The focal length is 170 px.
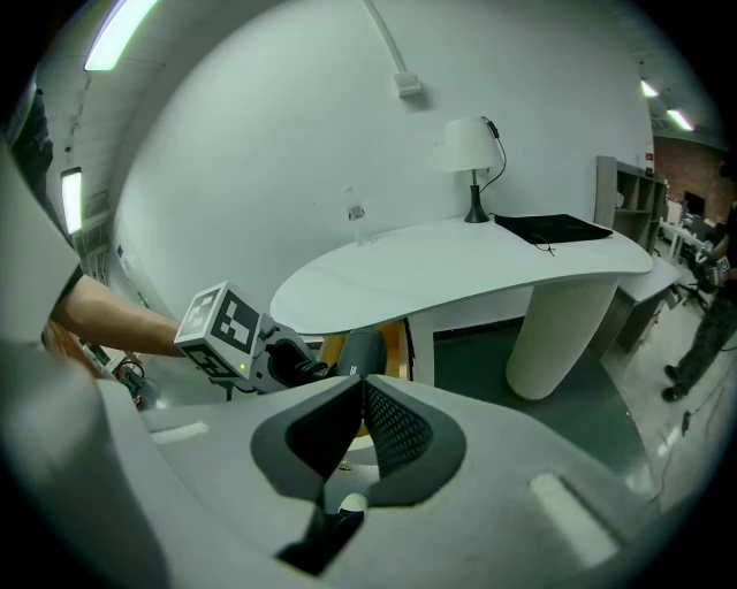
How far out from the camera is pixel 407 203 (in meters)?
0.672

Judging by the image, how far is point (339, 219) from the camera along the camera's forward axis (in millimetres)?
745

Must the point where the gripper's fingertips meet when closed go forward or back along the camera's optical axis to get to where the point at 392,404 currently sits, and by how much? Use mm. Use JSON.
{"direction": "back", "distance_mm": 31}

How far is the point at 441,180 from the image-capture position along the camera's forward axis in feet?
1.965

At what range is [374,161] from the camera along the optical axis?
598 mm

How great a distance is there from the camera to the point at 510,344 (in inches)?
33.28

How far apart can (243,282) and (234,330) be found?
1.126 m

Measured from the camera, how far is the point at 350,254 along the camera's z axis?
624 mm

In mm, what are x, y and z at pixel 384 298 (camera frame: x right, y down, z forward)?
(34, 11, 335)

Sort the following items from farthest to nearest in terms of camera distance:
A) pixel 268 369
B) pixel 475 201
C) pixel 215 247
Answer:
pixel 215 247, pixel 475 201, pixel 268 369

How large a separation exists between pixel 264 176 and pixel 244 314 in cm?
83.6

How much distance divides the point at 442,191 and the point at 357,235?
39.9cm

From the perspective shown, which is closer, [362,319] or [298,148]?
[362,319]

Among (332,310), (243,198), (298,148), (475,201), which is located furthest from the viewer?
(243,198)

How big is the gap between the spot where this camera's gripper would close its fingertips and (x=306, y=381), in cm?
15.2

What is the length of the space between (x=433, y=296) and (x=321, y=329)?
0.686 ft

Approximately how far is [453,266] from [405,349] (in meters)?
0.212

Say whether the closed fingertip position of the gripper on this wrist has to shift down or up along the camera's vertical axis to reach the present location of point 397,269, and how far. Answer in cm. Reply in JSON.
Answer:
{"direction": "up", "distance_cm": 10.9}

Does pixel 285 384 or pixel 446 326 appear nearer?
pixel 285 384

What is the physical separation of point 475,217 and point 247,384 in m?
0.772

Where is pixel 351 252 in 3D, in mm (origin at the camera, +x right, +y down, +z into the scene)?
(-55, -151, 643)

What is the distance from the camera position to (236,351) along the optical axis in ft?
0.461

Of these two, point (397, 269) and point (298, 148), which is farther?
point (298, 148)

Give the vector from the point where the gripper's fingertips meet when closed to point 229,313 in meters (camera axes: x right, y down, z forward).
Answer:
(-0.126, -0.033, 0.037)

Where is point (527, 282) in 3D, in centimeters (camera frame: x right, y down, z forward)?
(28.7, -1.8, 24.5)

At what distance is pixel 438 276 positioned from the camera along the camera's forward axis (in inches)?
13.43

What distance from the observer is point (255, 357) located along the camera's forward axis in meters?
0.186
